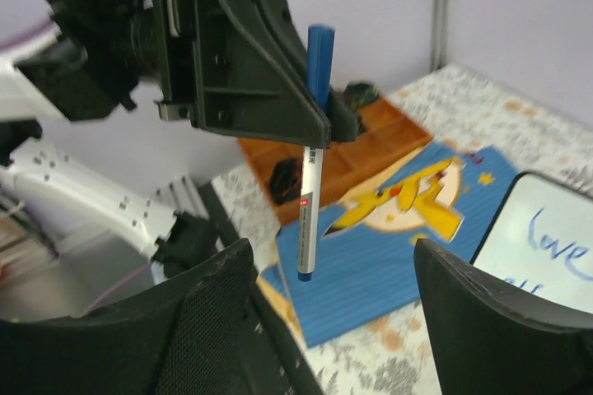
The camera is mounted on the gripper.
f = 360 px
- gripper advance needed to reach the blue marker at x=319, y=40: 74 mm
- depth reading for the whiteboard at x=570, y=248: 395 mm
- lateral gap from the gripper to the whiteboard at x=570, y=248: right by 262 mm
